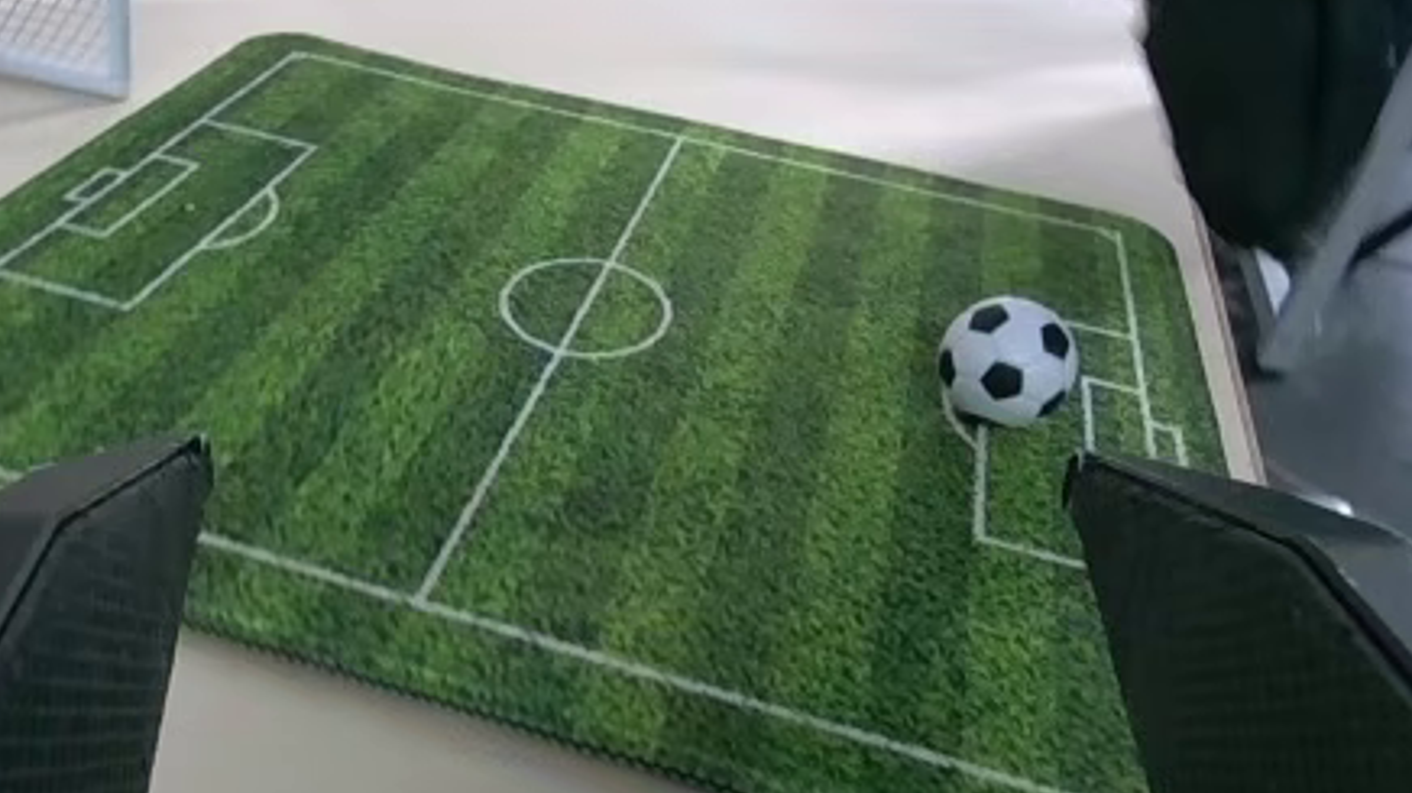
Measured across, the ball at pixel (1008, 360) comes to 0.024 m.
